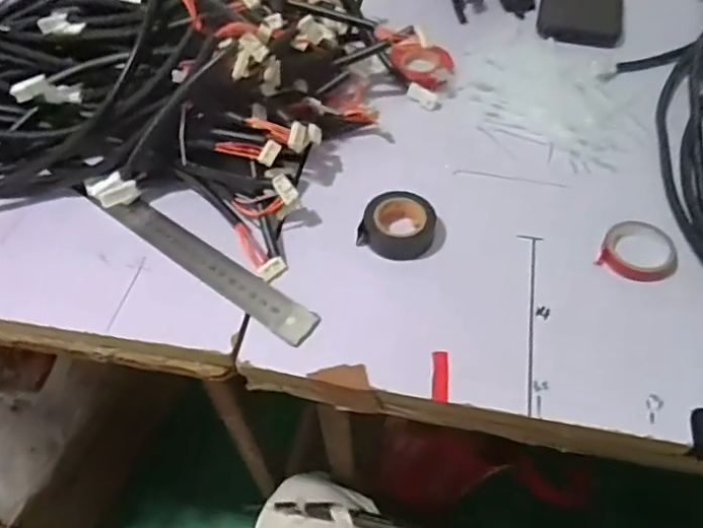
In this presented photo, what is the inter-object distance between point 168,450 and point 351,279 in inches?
29.01

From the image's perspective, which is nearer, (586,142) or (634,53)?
(586,142)

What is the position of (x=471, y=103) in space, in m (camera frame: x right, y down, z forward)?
(0.104, -0.140, 0.506)

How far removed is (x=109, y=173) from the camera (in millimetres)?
446

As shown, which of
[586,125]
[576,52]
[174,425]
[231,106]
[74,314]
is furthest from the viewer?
[174,425]

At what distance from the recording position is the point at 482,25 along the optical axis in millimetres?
577

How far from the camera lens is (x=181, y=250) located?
420mm

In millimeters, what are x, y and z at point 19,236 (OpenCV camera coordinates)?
(-250, -21, 438)

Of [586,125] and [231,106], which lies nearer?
[231,106]

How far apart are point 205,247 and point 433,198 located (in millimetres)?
184

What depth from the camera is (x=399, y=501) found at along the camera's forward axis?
0.87m

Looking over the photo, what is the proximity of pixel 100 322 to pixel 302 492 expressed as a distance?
0.30 m

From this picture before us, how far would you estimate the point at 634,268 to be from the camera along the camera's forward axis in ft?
1.29

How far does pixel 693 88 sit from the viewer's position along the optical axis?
49.8 cm

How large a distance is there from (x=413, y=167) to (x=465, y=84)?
0.339 ft

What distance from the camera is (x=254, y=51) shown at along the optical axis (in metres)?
0.40

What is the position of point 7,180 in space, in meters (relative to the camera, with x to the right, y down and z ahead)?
(-0.272, -0.066, 0.459)

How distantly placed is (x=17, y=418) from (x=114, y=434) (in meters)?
0.17

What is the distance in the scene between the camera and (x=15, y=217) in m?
0.45

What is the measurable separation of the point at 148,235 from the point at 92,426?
657mm

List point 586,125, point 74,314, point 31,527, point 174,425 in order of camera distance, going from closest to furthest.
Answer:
1. point 74,314
2. point 586,125
3. point 31,527
4. point 174,425

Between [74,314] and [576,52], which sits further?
[576,52]

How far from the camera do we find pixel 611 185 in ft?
1.46
